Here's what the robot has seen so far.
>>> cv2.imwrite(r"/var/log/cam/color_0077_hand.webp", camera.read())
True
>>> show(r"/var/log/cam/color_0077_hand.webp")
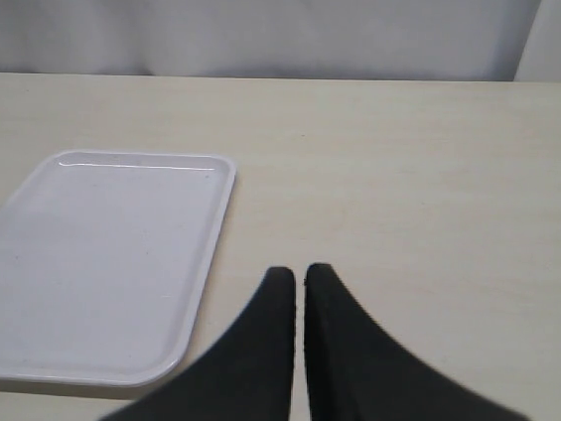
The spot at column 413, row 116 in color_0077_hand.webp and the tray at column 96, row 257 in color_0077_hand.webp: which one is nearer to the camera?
The tray at column 96, row 257 in color_0077_hand.webp.

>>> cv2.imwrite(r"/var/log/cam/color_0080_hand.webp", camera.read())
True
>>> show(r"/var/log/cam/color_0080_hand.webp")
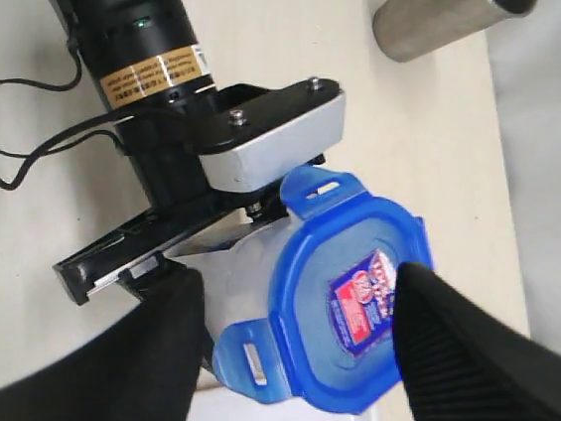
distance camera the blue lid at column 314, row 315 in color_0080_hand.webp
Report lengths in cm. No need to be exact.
17cm.

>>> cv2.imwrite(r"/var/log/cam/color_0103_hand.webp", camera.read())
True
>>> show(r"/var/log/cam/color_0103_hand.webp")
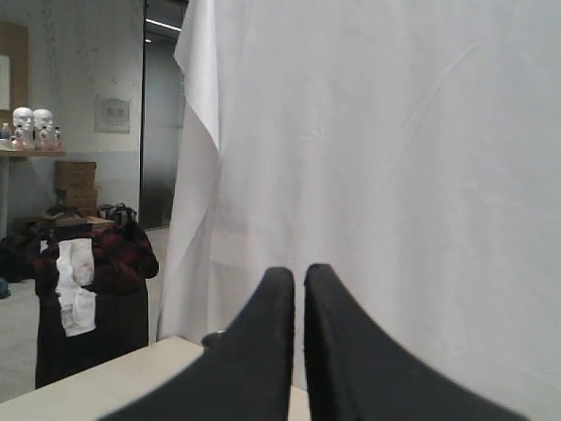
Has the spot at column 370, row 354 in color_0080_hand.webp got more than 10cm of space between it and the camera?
Yep.

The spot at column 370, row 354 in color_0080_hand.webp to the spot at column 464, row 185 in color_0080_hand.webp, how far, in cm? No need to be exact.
40cm.

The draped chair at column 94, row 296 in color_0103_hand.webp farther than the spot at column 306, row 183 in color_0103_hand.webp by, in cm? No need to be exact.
24cm.

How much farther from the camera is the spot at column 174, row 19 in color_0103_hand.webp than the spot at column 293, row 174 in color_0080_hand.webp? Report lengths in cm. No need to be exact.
515cm.

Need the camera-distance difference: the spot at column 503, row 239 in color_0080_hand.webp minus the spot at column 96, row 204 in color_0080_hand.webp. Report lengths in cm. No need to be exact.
22cm.

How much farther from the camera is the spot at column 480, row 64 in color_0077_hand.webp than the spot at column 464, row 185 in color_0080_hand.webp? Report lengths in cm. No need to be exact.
9cm.

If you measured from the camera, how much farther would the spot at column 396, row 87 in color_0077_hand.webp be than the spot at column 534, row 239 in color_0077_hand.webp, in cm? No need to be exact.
23cm.

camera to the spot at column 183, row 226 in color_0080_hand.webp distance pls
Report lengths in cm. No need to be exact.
23cm.

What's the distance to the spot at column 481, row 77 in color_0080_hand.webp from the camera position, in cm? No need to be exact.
58cm.

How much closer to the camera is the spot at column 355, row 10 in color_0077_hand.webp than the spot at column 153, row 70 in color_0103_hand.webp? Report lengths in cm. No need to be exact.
461cm.

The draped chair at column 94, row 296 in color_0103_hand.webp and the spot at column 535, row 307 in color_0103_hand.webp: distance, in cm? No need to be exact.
91cm.

